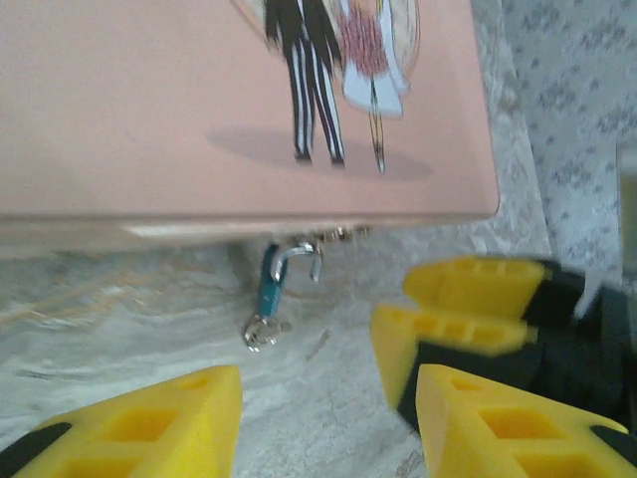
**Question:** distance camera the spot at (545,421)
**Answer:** The range from the camera to the spot at (545,421) is 6.6 centimeters.

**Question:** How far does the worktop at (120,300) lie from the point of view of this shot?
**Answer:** The worktop at (120,300) lies at roughly 15.5 centimeters from the camera.

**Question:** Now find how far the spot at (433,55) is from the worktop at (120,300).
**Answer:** Measured point to point, the worktop at (120,300) and the spot at (433,55) are 17.6 centimeters apart.

